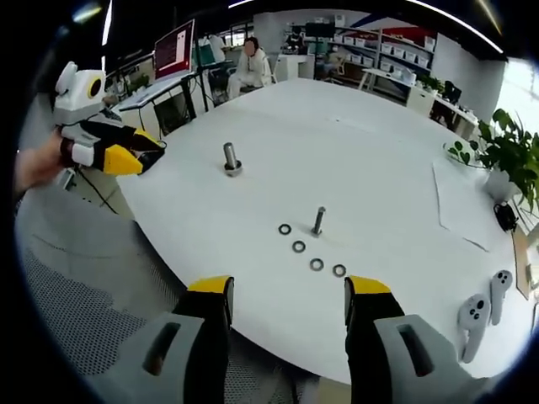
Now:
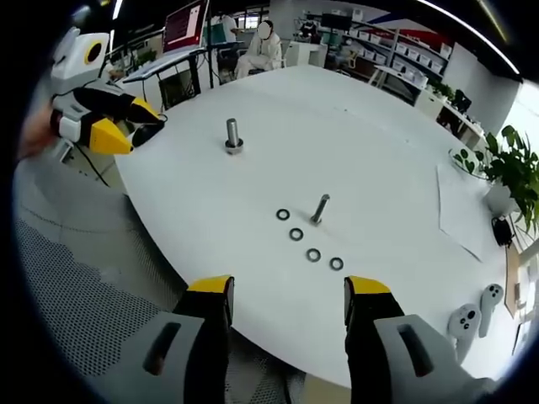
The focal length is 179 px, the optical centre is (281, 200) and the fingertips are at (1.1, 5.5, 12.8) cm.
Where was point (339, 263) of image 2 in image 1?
[342, 270]
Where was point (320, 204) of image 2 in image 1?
[317, 216]
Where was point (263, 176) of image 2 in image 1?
[262, 194]
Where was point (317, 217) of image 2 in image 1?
[316, 229]
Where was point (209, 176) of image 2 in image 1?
[212, 198]
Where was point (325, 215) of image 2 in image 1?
[324, 226]
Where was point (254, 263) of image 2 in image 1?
[260, 275]
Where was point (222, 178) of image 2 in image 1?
[224, 200]
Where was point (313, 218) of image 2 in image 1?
[313, 230]
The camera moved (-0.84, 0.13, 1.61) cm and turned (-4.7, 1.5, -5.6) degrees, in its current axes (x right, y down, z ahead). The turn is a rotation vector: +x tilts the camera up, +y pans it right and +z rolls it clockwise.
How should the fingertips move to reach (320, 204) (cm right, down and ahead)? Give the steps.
In image 1: (317, 216)
Lens distortion: small
Without the rotation = (317, 216) rotated by (4.7, -1.5, 5.6) degrees = (311, 204)
Disparity in x = 311 − 320 = -9 px, too small to triangulate
Estimated depth ≈ 21.3 cm
Right of the camera = (x − centre x) × depth / focal length = (320 − 281) × 21.3 / 179 = 4.6 cm
Down from the camera = (y − centre y) × depth / focal length = (204 − 200) × 21.3 / 179 = 0.5 cm
From the fingertips = (right, down, depth) − fingertips = (4.6, 0.5, 21.3) − (1.1, 5.5, 12.8) = (3.5, -5.0, 8.5) cm
Between the fingers? no
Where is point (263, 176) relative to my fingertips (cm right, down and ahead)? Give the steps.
In image 1: (262, 194)
Lens distortion: small
Without the rotation = (262, 194) rotated by (4.7, -1.5, 5.6) degrees = (259, 177)
Disparity in x = 259 − 263 = -4 px, too small to triangulate
Estimated depth ≈ 29.6 cm
Right of the camera ≈ -3.1 cm
Down from the camera ≈ -4.1 cm
From the fingertips = (right, down, depth) − fingertips = (-3.1, -4.1, 29.6) − (1.1, 5.5, 12.8) = (-4.2, -9.6, 16.8) cm
Between the fingers? no
